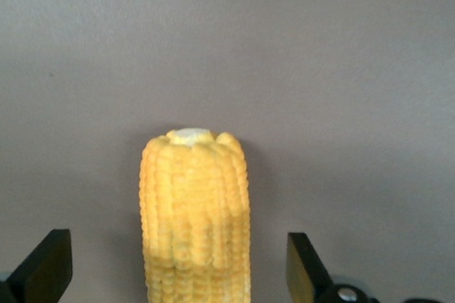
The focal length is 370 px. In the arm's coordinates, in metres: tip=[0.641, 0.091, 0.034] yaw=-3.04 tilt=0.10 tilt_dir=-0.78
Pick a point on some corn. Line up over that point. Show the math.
Corn: pixel (195, 230)
Spot straight below the gripper: (182, 240)
Gap right in the image ≈ 0.007 m
Gap up in the image ≈ 0.007 m
Image right, in the arm's axes = (cos(yaw), sin(yaw)) = (cos(-3.04), sin(-3.04)) = (-0.995, -0.101)
Image up, in the arm's axes = (-sin(yaw), cos(yaw)) = (0.101, -0.995)
Move = gap right × image right + gap up × image up = 0.007 × (-0.995, -0.101) + 0.007 × (0.101, -0.995) = (-0.006, -0.008) m
Target = tip + move = (0.641, 0.091) + (-0.006, -0.008) = (0.635, 0.083) m
Length of the move = √((-0.006)² + (-0.008)²) = 0.010 m
Lined up to begin with (within 0.02 m)? 0.010 < 0.02, so yes
